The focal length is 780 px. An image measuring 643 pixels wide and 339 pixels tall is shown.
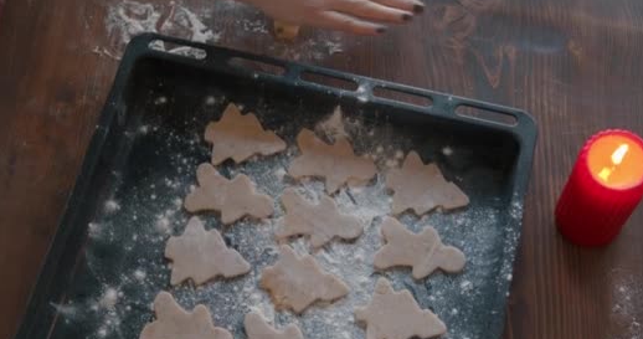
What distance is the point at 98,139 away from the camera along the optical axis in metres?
0.99

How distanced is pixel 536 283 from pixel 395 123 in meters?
0.28

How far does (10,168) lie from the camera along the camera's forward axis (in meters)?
1.06

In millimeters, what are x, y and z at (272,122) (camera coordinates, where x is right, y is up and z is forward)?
(-67, 65, 1076)

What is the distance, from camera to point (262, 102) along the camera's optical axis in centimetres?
108

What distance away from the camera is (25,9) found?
1.17 metres

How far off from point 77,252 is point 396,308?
0.40 meters

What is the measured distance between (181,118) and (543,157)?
19.6 inches

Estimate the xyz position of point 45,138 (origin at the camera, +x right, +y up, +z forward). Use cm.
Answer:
(-38, 4, 108)

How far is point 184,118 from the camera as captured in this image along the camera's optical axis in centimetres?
109

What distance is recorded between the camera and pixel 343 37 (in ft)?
3.81

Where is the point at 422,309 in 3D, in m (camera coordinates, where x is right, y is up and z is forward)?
(0.12, -0.17, 0.94)

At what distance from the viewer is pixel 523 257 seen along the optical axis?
1.01m

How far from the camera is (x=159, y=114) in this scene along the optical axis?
1085mm

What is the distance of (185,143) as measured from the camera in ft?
3.51

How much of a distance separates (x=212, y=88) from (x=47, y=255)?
326 mm

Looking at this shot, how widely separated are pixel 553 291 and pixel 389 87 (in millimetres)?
333

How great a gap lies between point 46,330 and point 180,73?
0.39m
